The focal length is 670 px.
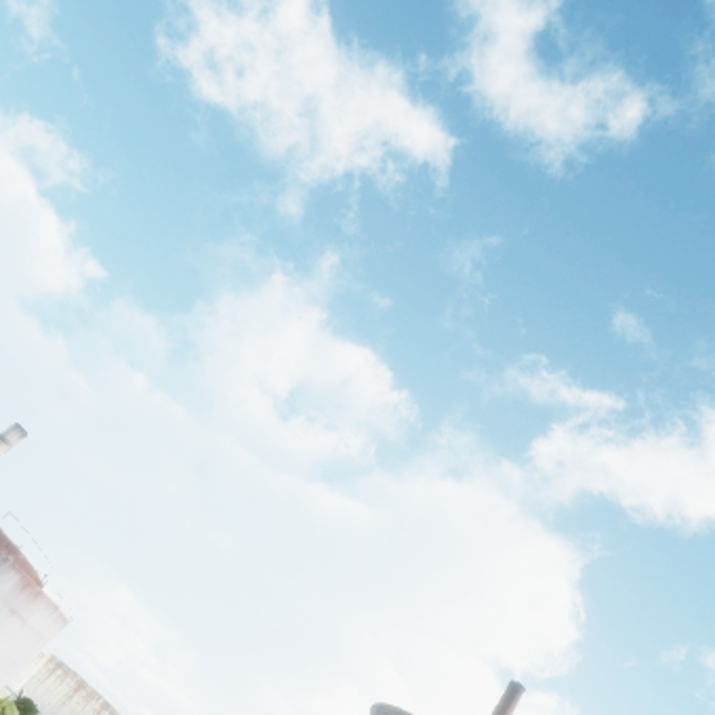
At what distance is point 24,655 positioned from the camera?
5588 cm

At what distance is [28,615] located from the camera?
5550 centimetres

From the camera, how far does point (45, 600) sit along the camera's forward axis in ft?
186

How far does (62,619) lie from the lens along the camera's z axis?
58655mm
